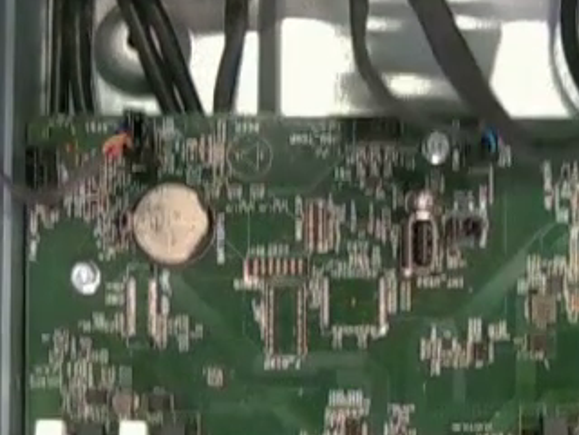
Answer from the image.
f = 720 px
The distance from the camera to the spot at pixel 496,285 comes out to 0.19 m.
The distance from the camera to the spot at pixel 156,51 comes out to 0.21 m.
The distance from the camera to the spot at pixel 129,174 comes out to 0.20 m.
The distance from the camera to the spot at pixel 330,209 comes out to 0.20 m.
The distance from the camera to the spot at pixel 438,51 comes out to 0.14 m.
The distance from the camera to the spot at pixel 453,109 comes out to 0.21 m.
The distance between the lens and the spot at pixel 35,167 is 0.19 m.
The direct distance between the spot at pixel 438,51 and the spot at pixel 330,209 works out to 0.06 m.
